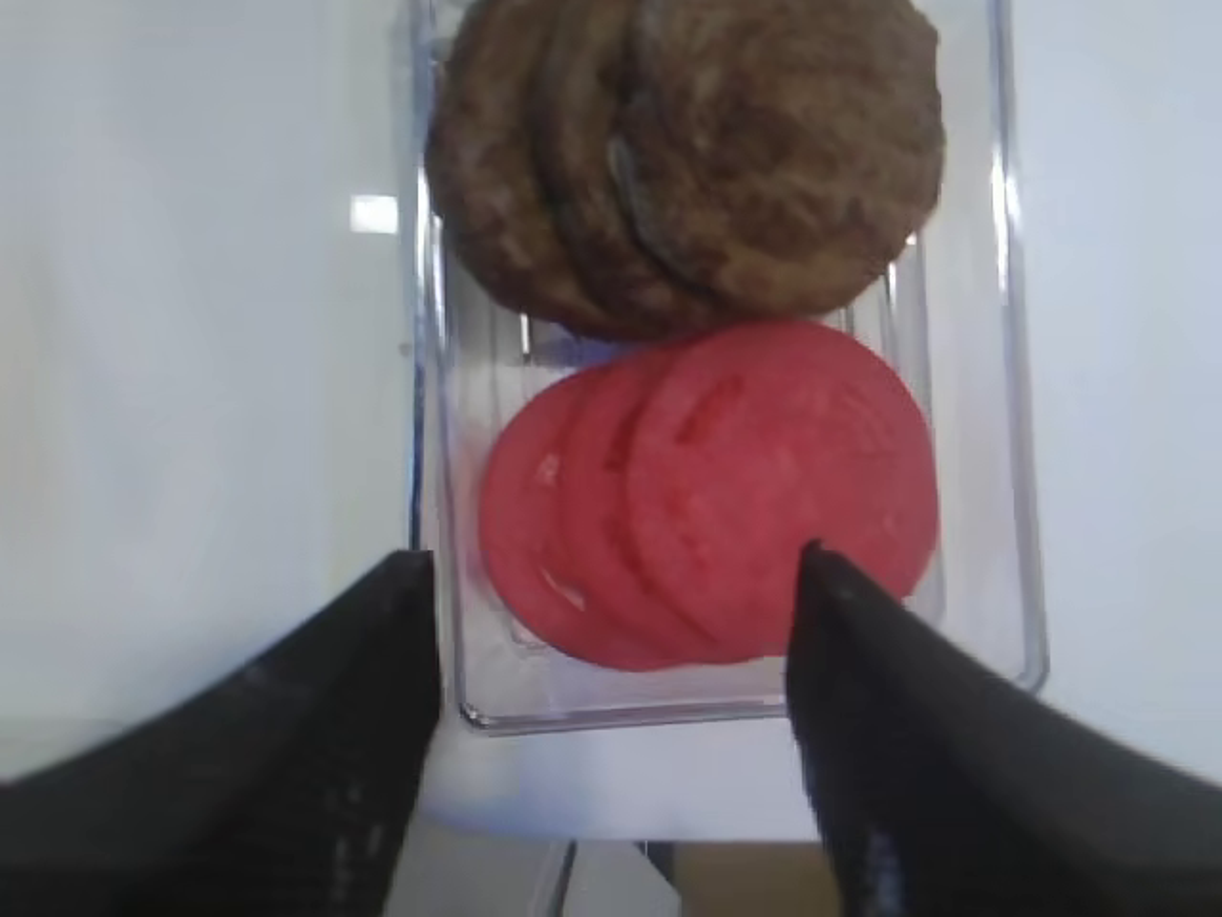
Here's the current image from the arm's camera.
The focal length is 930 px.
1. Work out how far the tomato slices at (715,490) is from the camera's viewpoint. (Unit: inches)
Approximately 9.1 inches
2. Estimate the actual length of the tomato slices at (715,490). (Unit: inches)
Approximately 4.6 inches
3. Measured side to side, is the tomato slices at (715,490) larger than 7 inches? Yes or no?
No
